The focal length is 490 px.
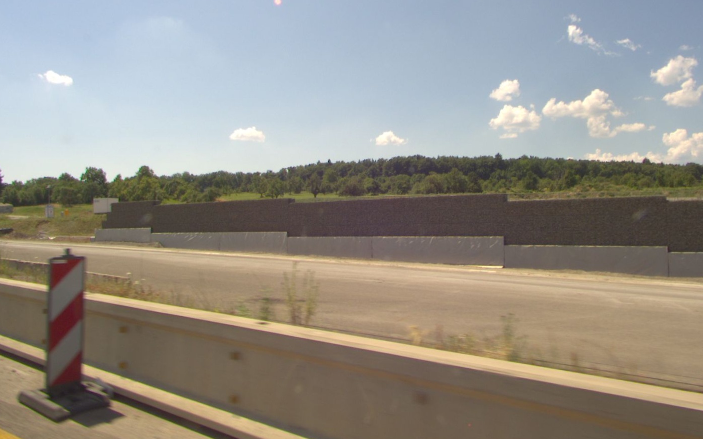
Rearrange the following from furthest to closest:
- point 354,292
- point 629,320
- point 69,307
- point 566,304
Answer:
point 354,292, point 566,304, point 629,320, point 69,307

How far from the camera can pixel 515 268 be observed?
1342 inches

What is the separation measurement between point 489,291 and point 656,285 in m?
10.3

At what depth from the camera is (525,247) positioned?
33729 mm

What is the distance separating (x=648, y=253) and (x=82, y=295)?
32659 mm

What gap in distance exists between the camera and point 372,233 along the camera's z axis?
134 feet

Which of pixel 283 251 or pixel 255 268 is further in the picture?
pixel 283 251

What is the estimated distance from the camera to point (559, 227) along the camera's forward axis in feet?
108

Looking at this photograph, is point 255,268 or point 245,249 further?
point 245,249

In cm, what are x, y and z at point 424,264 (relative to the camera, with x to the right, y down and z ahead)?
(509, 302, 3433)

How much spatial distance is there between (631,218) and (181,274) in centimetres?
2702

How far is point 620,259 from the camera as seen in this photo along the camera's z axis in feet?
100.0

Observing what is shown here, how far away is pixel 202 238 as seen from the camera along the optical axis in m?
51.9

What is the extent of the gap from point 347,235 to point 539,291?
2252 centimetres

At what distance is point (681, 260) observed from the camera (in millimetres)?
28687

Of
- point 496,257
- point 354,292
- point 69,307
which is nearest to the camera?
point 69,307

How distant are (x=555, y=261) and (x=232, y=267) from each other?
2109 cm

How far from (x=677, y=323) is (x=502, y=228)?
20.3 metres

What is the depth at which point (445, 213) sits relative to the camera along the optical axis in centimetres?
3736

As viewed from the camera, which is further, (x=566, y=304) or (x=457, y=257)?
(x=457, y=257)

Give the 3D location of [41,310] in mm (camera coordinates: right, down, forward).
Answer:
(-3419, 967, 5592)

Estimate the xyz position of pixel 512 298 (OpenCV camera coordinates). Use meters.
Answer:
(6.39, 3.01, 19.36)

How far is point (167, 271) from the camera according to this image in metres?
27.5
